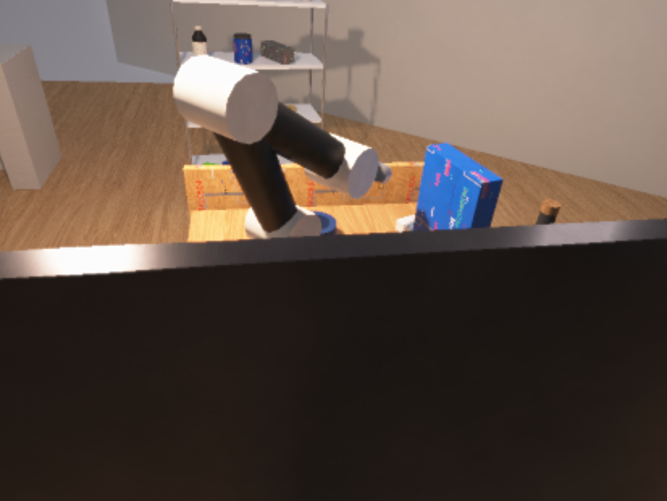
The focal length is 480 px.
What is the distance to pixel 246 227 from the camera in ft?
3.05

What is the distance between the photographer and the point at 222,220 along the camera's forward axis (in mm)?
1289

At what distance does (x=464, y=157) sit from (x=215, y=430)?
0.88m

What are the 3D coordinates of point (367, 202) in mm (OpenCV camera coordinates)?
(103, -145, 1435)

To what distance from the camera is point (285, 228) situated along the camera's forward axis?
2.883 ft

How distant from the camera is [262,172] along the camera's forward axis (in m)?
0.78

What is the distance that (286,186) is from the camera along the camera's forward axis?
0.84 meters

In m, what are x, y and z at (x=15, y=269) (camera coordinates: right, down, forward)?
(-0.132, 0.007, 0.208)

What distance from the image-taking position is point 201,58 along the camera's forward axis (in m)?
0.70

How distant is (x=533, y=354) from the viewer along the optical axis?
0.30 meters

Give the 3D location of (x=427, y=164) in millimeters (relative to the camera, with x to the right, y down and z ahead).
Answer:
(215, -199, 1089)

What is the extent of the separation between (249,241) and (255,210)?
2.076ft

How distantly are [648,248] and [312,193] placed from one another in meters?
1.16

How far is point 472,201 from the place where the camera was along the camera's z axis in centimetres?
96.7

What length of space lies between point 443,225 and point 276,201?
42.3cm

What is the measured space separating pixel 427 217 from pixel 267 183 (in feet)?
1.54

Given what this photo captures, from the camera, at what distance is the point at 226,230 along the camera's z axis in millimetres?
1251
